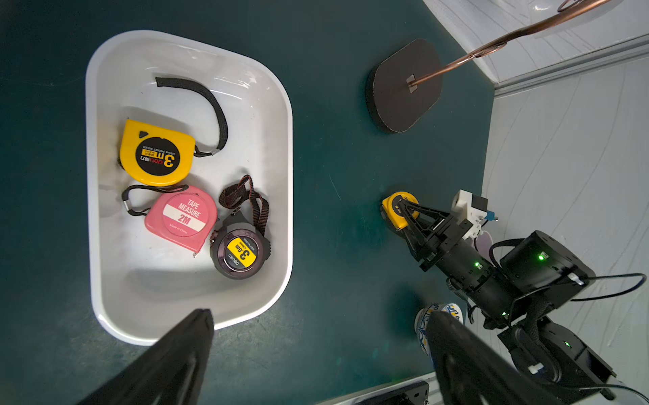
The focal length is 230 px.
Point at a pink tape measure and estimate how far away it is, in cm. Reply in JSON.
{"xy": [181, 217], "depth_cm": 23.2}
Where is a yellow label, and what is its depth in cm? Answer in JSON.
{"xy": [240, 249], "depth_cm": 24.9}
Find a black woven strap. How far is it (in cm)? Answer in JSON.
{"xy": [165, 82], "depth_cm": 22.8}
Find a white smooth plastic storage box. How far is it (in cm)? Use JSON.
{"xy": [149, 283], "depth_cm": 23.5}
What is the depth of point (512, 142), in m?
0.608
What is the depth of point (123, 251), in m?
0.215
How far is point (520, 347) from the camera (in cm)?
25.5
